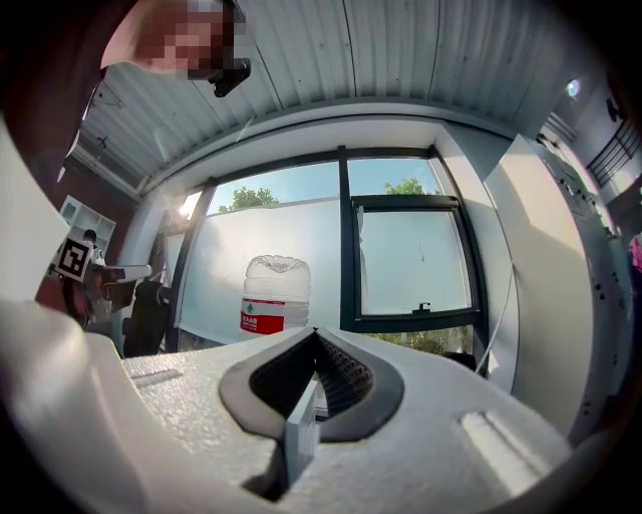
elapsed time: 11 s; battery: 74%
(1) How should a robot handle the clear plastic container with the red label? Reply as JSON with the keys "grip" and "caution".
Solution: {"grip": "firm but gentle", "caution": "avoid squeezing the thin plastic, and keep it steady in case it holds liquid"}
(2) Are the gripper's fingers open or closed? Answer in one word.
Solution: Closed
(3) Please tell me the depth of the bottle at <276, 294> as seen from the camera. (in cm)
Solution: 43.2
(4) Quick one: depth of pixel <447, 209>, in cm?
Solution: 91.2
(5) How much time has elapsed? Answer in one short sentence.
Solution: The elapsed time is 11 seconds.
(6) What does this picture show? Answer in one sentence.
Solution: A fisheye view from a gripper shows its dark-tipped fingers in front, with a large clear plastic bottle with a red label, dark-framed windows and a ridged ceiling beyond.
